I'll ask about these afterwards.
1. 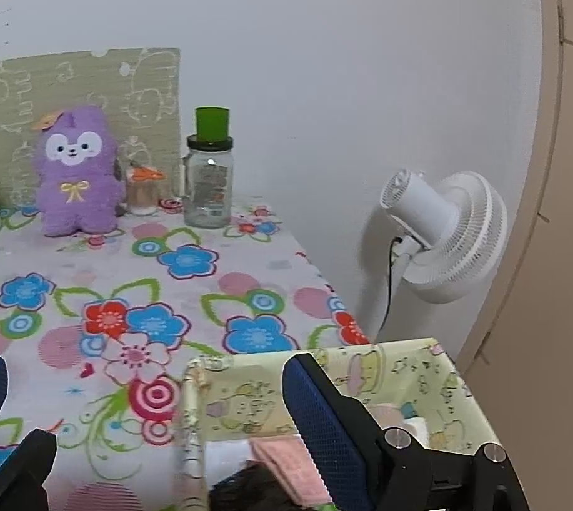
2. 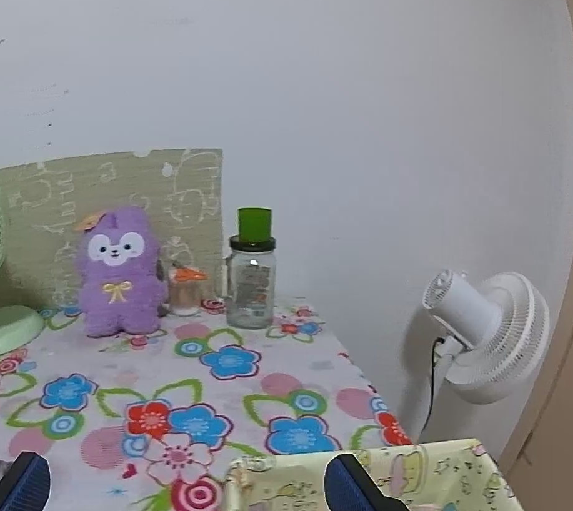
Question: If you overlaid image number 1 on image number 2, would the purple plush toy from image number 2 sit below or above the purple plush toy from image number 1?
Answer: below

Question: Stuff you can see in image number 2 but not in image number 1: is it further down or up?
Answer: up

